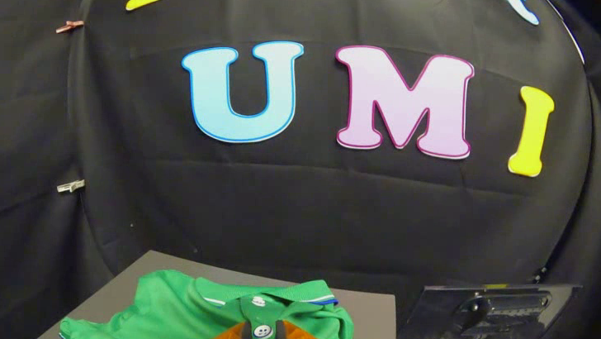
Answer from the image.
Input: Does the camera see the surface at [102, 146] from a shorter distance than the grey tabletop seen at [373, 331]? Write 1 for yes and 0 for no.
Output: 0
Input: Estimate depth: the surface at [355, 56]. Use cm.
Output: 64.5 cm.
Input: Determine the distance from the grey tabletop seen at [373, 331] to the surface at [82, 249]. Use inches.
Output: 46.4 in.
